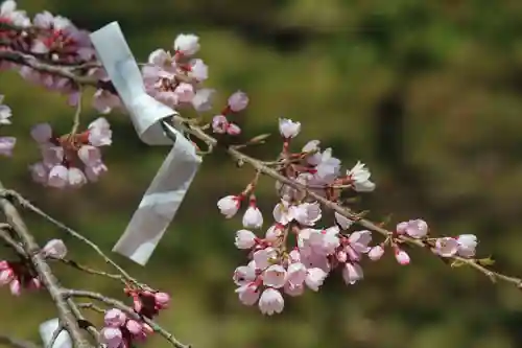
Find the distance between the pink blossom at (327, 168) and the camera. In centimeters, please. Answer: 79.7 centimeters
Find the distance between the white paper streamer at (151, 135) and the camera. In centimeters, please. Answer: 83.8 centimeters
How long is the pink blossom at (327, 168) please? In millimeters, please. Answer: 21 millimeters
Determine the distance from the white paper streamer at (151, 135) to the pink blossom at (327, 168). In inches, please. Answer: 4.7 inches
